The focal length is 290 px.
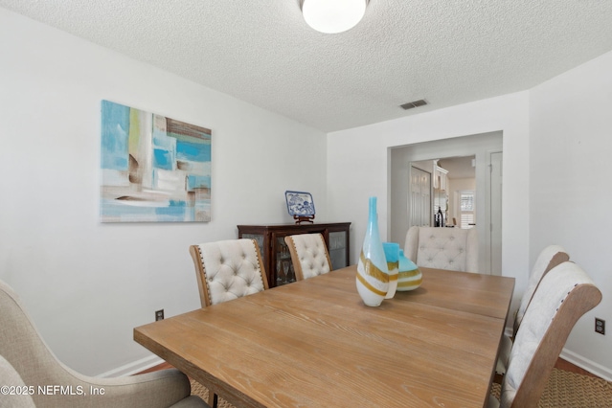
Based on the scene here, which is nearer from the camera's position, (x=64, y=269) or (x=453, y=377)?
(x=453, y=377)

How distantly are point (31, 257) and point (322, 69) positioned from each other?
2.41 metres

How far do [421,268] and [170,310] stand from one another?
6.86 ft

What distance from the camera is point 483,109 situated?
3.08m

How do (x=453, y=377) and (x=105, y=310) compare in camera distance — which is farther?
(x=105, y=310)

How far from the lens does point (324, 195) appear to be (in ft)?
14.0

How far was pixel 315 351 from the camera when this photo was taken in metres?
0.86

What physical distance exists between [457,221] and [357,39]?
7.73m

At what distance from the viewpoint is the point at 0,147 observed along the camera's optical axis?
5.53 ft

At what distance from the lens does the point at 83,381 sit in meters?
0.87

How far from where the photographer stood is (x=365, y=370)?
0.76 meters

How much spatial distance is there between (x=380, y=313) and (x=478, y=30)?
1898 millimetres

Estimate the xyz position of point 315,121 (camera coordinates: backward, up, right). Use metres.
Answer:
(-3.79, 1.08, 0.12)

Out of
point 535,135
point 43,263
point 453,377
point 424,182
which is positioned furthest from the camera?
point 424,182

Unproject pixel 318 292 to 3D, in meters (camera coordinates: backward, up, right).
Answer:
(-1.52, -0.46, 0.06)

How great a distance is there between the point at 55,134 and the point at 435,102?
3.32 metres

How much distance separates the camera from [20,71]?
5.80 ft

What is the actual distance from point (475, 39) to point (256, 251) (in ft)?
6.68

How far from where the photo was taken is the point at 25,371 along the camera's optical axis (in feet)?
2.51

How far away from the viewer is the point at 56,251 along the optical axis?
1.87 m

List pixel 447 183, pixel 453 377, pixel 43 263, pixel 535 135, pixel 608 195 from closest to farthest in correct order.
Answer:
1. pixel 453 377
2. pixel 43 263
3. pixel 608 195
4. pixel 535 135
5. pixel 447 183

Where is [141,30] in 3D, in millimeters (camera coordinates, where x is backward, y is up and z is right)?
(-1905, 1138, -1080)
